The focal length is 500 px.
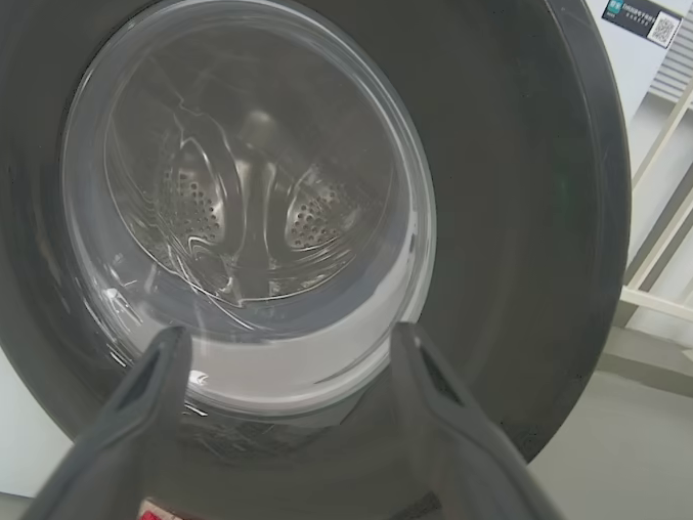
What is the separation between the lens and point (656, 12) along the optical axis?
0.432 m

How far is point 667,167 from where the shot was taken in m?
1.405

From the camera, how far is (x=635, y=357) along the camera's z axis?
5.077 ft

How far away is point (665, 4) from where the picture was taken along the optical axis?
430 mm

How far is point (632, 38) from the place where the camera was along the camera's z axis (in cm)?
43.7

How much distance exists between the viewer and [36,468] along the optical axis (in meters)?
0.516

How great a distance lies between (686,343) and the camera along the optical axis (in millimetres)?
1657

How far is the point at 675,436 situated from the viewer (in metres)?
1.381

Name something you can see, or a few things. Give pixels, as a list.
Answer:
- door glass (251, 199)
